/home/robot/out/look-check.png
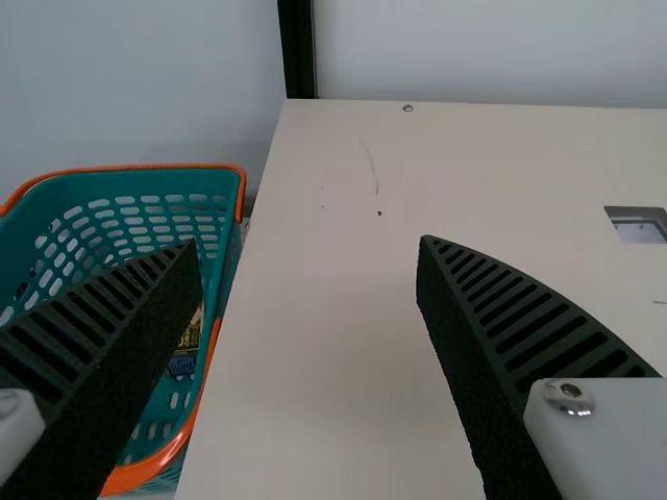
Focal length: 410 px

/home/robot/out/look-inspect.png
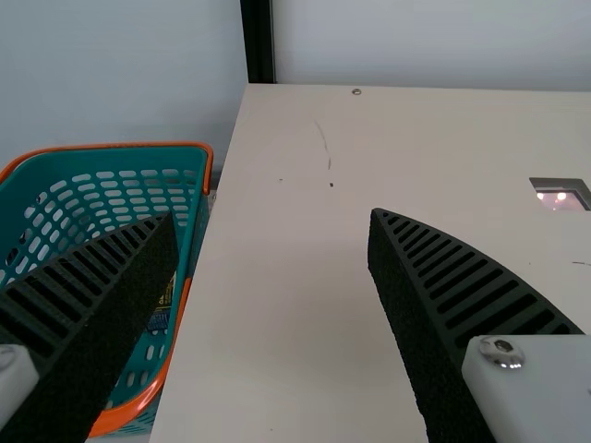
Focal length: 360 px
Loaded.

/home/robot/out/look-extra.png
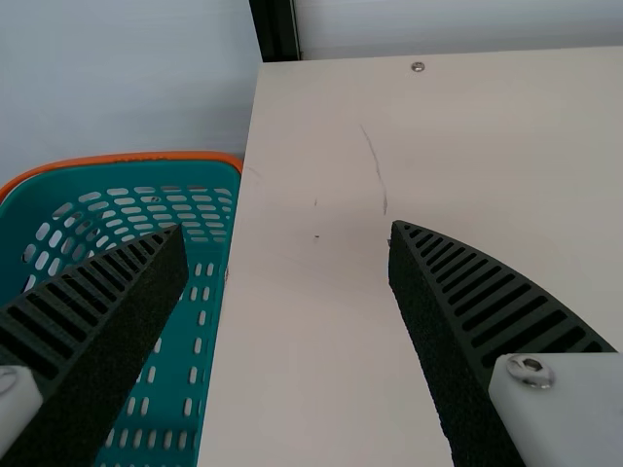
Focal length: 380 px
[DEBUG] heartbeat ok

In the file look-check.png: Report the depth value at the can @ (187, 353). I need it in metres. 0.512
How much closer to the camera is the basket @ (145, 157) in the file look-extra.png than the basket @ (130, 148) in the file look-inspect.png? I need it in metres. 0.106
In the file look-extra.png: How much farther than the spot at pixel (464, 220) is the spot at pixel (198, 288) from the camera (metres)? 0.232
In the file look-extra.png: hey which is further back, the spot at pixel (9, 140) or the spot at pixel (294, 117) spot at pixel (9, 140)
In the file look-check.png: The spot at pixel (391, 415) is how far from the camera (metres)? 0.279
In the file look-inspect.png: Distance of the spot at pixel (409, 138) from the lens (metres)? 0.461
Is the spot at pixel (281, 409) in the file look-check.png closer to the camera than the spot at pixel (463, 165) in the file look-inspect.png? Yes
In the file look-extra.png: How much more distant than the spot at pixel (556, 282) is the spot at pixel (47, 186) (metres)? 0.156
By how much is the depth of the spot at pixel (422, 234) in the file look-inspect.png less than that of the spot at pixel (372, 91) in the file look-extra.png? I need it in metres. 0.269
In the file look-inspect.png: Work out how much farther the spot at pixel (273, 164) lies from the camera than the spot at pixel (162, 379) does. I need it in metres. 0.142
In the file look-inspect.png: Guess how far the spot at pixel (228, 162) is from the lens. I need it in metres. 0.430
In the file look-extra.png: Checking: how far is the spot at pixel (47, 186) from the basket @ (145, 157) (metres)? 0.117
